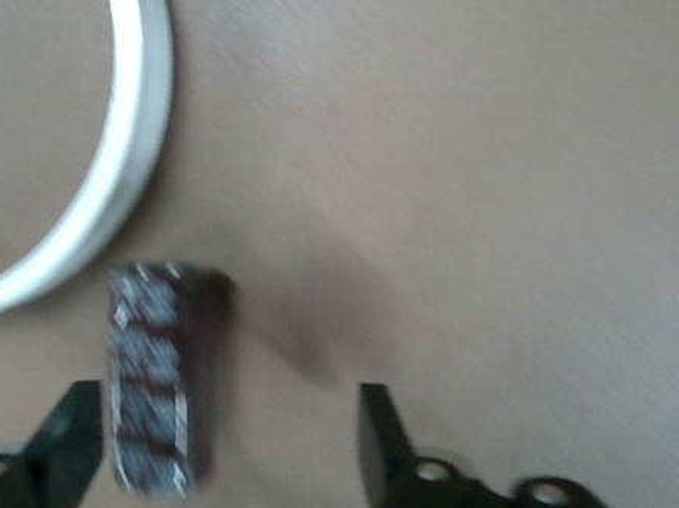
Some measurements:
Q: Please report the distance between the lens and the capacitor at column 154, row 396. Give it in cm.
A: ~16.4 centimetres
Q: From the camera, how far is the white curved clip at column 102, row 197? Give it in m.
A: ~0.171 metres
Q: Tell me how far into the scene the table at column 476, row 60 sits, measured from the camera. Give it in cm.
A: ~16.8 centimetres
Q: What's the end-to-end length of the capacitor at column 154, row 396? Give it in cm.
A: ~6.4 centimetres
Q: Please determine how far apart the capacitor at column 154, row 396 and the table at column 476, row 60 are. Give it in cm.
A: ~13.1 centimetres
